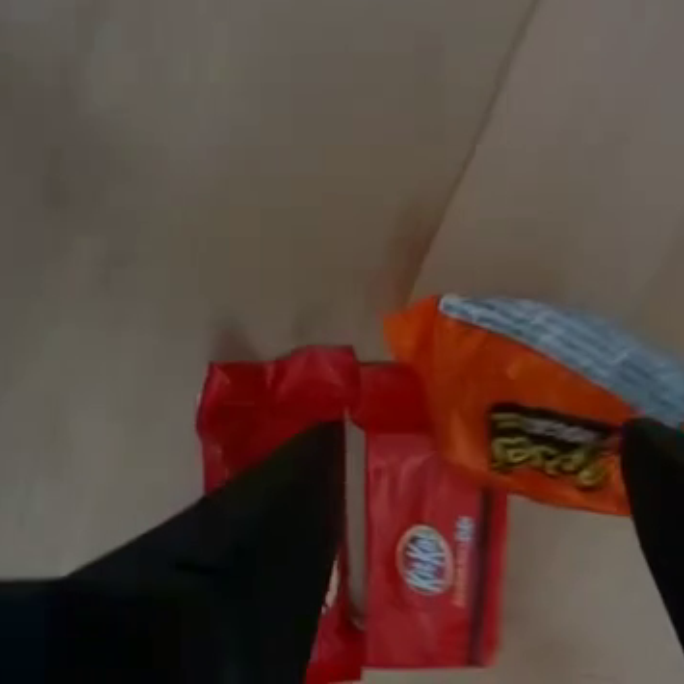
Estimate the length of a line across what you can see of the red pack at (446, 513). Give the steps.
Actual size ≈ 2.6 cm
Endpoints: (366, 518), (505, 511)
Size in the image = √((505 − 366)² + (518 − 511)²) = 139 px
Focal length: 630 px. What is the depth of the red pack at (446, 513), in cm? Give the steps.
Distance = focal length × actual size / size in the image = 630 × 2.6 / 139 = 11.8 cm
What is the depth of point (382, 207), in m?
0.119
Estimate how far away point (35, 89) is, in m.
0.103
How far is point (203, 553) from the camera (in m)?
0.063
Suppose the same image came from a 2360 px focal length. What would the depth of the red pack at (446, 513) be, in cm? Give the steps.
Distance = focal length × actual size / size in the image = 2360 × 2.6 / 139 = 44.1 cm
